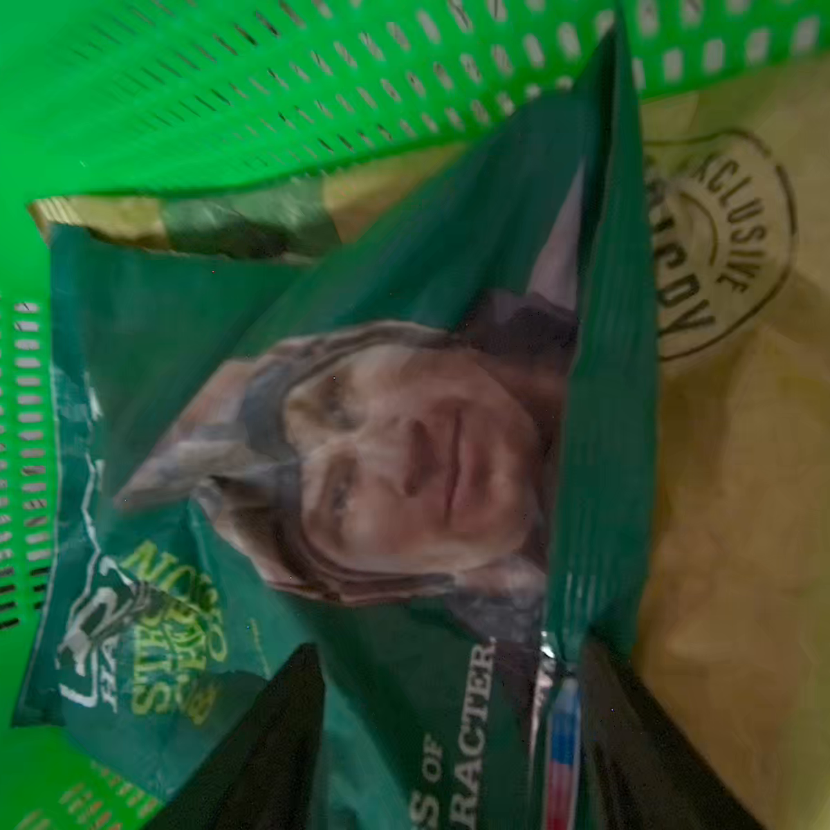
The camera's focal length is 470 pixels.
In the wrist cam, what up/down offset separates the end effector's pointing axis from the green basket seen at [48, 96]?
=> Aligning the fingers with the green basket, as seen in the wrist camera, takes a vertical move of 102 mm up.
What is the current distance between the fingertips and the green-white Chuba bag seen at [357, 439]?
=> The green-white Chuba bag lies roughly 50 mm from the fingertips.
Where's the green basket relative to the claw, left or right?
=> Measured against the claw, the green basket lies left.
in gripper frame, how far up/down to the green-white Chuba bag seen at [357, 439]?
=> In the end effector's frame, the vertical correction needed to align with the green-white Chuba bag seen at [357, 439] is 36 mm up.
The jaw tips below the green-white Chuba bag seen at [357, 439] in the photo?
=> Yes.
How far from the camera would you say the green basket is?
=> The green basket appears at a camera distance of 130 mm.
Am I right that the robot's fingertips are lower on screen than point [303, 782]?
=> No.
